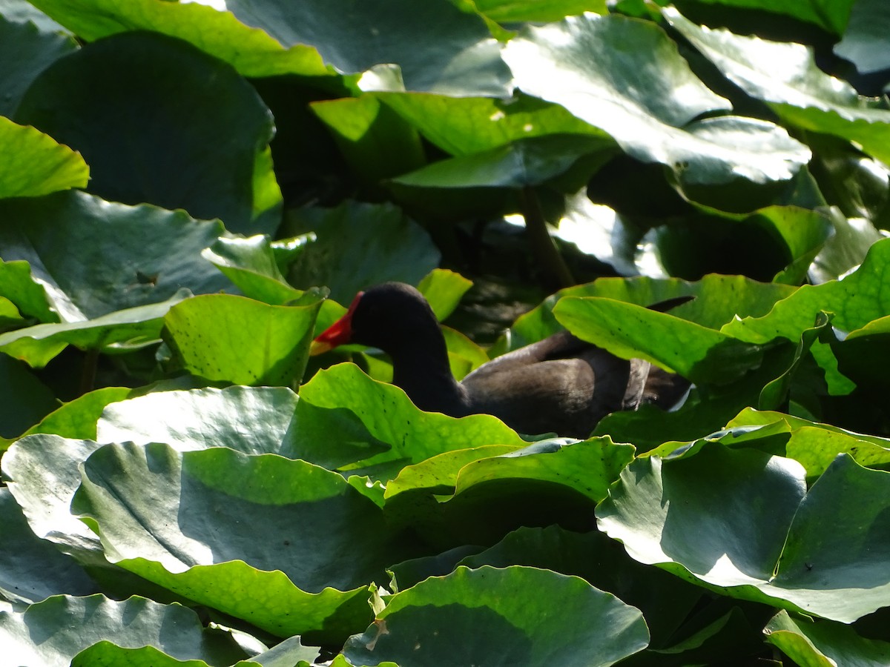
Question: Find which of the spot at 793,572 and the spot at 586,382 lies farther from the camera.
Answer: The spot at 586,382 is more distant.

Question: What's the distance from my viewpoint to the moorhen at 508,379? Give it in m. Round it.
Answer: Depth: 1.3 m.

Question: Please compute the straight-line distance between the spot at 793,572 and the moorhen at 508,379. Give it in m. Round it.
Answer: Around 0.5 m.

Question: Report the depth value at the spot at 727,202. Give it in m. Round it.
Answer: Close to 1.3 m.

Question: What is the depth value of the spot at 469,83? Give it in m. Round it.
Answer: The depth is 1.3 m.

